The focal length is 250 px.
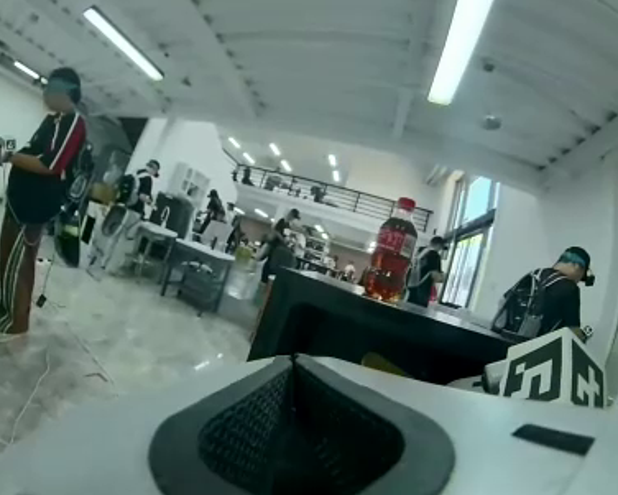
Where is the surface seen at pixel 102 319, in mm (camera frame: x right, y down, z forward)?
(-1814, 679, 1747)

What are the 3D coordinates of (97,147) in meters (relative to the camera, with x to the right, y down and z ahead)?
(-4.191, -1.990, 3.705)

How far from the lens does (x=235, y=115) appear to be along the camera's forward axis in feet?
10.20

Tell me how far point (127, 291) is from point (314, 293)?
3138 millimetres

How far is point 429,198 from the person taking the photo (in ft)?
18.60

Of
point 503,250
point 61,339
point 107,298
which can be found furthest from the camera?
point 503,250

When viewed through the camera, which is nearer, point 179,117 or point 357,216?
point 179,117

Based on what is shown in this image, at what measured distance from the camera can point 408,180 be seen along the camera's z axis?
5211 millimetres

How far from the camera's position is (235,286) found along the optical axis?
385.9cm

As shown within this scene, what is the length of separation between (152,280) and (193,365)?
206.1cm

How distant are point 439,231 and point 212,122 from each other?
5354mm

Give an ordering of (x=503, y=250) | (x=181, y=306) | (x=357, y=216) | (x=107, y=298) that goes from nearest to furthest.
1. (x=107, y=298)
2. (x=181, y=306)
3. (x=503, y=250)
4. (x=357, y=216)

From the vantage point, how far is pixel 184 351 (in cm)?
191.1

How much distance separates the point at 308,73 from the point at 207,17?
113.3 cm

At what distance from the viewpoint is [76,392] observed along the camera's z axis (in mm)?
939

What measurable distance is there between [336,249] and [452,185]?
344.3 centimetres

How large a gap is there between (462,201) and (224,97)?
5706mm

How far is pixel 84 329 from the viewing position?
58.40 inches

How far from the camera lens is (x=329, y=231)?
526.4 cm

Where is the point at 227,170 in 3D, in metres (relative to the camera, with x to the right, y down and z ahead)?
(-1.740, -1.672, 5.006)

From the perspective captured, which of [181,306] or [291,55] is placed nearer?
[291,55]

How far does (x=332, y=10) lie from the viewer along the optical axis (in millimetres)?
1416

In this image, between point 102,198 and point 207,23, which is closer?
point 207,23
